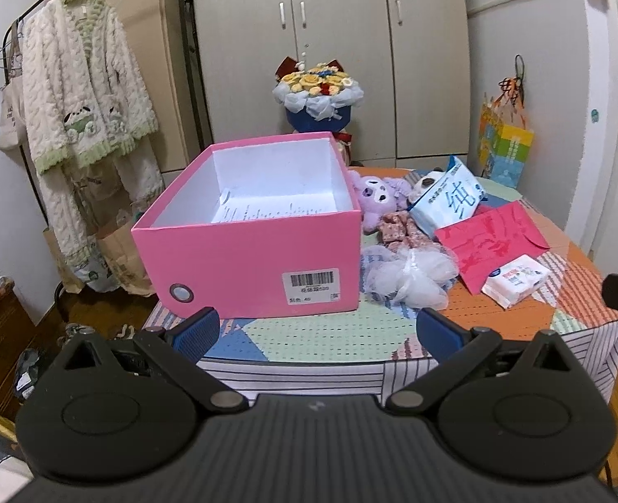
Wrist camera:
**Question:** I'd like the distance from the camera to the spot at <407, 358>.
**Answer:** 24.1 centimeters

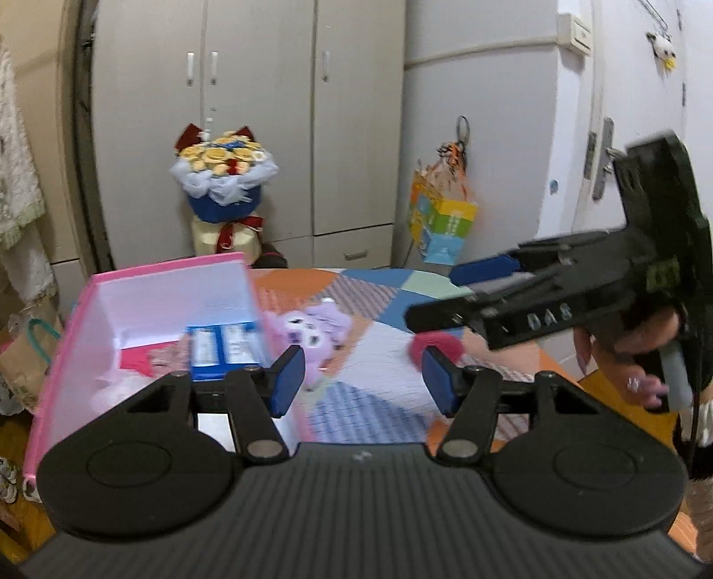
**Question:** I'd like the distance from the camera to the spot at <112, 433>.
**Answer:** 5.3 centimeters

